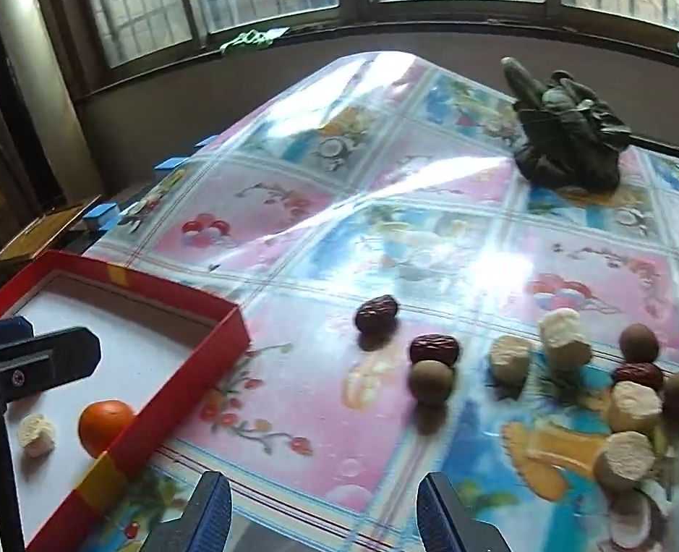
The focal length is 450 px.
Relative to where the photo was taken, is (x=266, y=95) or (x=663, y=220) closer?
(x=663, y=220)

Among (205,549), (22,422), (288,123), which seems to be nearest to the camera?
(205,549)

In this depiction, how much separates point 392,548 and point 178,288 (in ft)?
0.692

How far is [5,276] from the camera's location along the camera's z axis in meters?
1.310

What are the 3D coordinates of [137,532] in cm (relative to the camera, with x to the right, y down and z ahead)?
(-9.7, 11.8, 17.0)

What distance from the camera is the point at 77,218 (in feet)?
4.569

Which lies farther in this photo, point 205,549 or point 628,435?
point 628,435

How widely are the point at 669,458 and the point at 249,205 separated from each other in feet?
1.248

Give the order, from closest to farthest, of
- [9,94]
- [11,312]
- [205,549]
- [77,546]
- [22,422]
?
[205,549]
[77,546]
[22,422]
[11,312]
[9,94]

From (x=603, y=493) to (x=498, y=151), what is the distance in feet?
1.319

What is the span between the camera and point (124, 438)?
0.614ft

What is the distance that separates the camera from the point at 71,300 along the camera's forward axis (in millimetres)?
339

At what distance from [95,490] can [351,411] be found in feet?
0.445

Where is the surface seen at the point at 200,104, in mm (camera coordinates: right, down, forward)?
(-511, -679, 1570)

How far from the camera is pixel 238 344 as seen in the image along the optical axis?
25.9cm

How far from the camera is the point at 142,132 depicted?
1.731 m

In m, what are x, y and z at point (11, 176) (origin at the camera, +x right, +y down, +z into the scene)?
(-1.332, -0.499, 1.463)

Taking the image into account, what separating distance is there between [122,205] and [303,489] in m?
0.453

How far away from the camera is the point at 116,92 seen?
1.671 meters

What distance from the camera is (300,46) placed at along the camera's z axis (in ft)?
4.325

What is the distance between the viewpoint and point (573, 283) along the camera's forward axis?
0.906 feet

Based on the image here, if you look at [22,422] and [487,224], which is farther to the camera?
[487,224]

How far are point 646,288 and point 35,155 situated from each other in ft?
6.658
